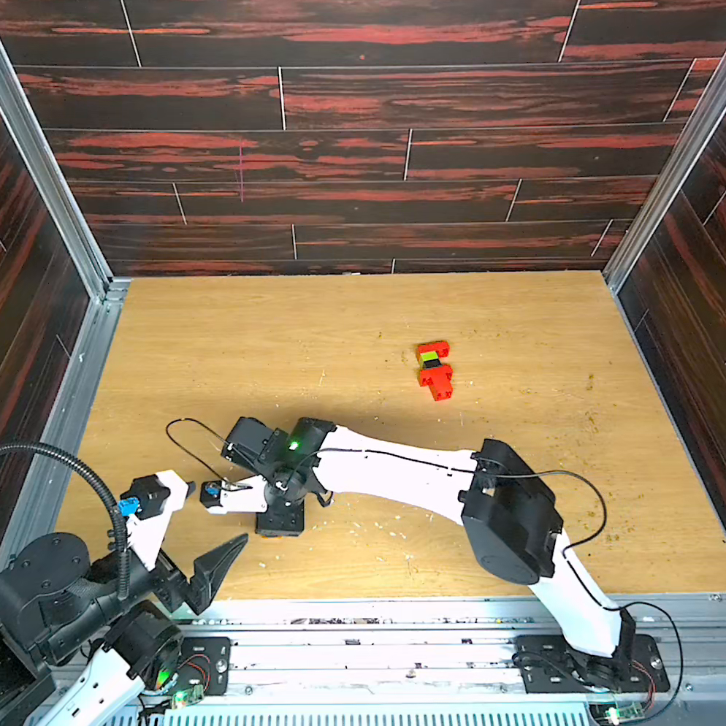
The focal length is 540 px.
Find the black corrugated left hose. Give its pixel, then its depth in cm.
(72, 466), 47.7 cm
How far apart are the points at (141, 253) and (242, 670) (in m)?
0.866
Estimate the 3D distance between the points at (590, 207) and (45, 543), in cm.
110.1
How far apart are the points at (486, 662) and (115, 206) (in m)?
1.039
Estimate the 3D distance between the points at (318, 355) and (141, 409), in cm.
36.1
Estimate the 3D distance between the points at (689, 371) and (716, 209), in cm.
29.4
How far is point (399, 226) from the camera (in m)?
1.134
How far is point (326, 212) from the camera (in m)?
1.105
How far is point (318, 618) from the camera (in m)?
0.815
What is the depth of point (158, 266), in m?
1.230
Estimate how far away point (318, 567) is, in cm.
83.8
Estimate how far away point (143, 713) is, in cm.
72.0
